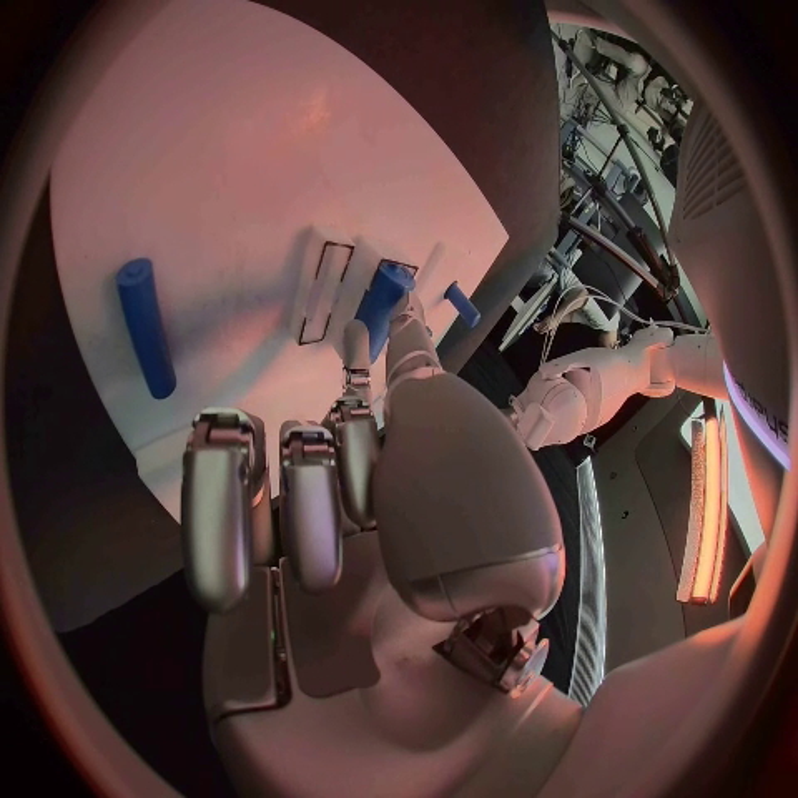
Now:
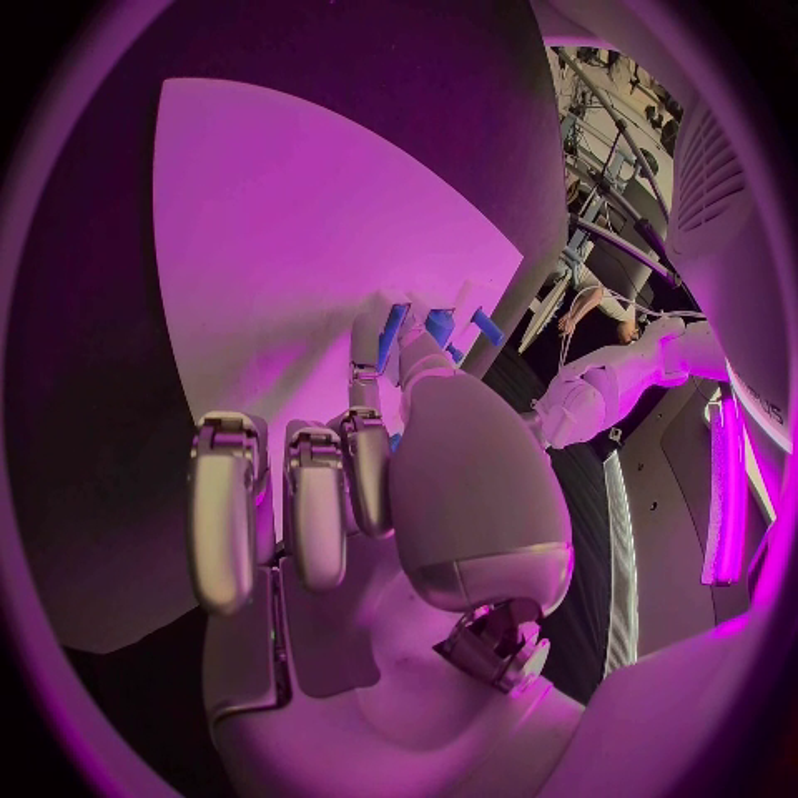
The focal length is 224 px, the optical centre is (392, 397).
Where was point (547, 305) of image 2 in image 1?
[531, 306]
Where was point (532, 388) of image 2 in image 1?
[509, 384]
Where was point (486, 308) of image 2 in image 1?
[463, 285]
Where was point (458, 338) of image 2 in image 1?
[428, 311]
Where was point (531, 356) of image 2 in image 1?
[510, 354]
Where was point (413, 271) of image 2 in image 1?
[362, 210]
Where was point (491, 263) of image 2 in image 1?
[470, 231]
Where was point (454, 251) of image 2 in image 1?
[421, 199]
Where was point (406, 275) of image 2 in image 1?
[353, 213]
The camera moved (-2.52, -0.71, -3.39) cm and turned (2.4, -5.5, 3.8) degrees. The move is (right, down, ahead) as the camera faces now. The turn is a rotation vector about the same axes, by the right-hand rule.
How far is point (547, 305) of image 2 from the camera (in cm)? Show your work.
In image 1: (531, 306)
Lens distortion: too large to triangulate
Depth ≈ 133.1 cm
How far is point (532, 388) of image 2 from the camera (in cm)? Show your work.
In image 1: (509, 384)
Lens distortion: too large to triangulate
Depth ≈ 211.0 cm
